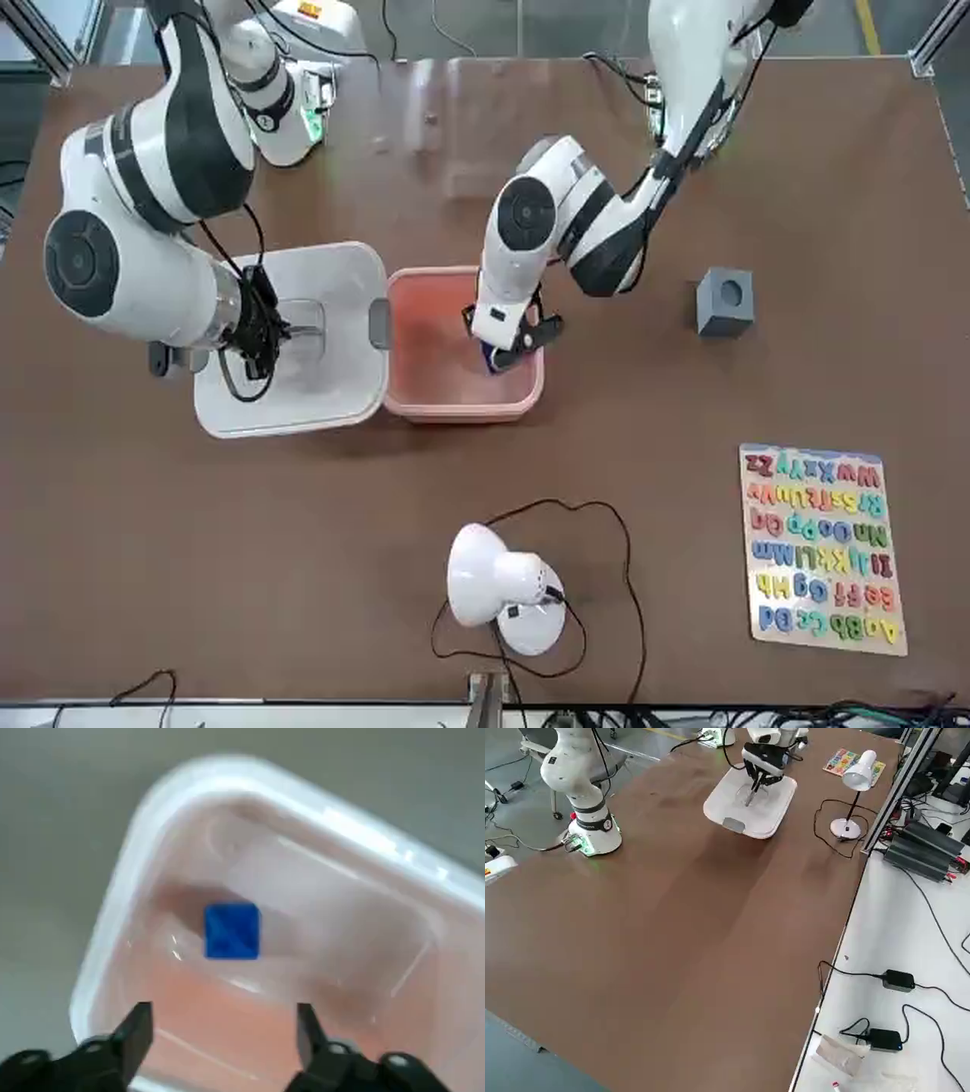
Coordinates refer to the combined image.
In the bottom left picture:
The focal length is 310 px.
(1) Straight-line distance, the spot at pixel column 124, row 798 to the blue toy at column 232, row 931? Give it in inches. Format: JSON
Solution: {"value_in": 6.6}
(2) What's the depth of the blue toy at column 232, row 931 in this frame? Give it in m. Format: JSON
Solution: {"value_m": 0.308}
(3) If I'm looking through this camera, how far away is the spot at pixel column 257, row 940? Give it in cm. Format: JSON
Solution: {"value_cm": 31.4}
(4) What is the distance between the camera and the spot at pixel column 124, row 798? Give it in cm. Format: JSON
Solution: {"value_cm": 29.6}
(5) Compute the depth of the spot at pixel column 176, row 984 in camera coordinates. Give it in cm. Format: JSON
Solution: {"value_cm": 31.7}
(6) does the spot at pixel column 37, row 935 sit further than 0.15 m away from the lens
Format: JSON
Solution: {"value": true}
